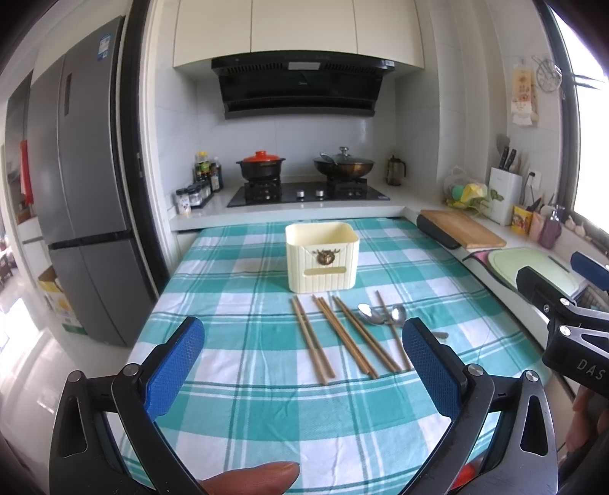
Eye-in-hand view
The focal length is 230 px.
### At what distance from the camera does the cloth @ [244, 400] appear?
30.1cm.

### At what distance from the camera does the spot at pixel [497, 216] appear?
79.6cm.

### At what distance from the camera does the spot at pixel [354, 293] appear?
54.0cm.

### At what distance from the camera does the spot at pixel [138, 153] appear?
66.6cm.

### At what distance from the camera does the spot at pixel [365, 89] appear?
106.0cm.

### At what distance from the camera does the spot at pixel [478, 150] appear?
83.2cm.

